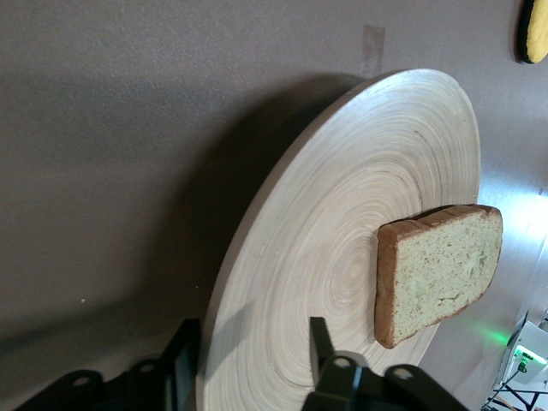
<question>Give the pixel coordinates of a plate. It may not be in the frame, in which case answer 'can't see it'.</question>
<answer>342,205</answer>
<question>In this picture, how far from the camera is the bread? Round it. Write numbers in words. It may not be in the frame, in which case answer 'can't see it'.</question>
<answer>Twenty-nine centimetres</answer>
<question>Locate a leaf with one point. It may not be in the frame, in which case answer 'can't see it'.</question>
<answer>can't see it</answer>
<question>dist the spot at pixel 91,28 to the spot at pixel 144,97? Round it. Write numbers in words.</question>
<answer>Three centimetres</answer>
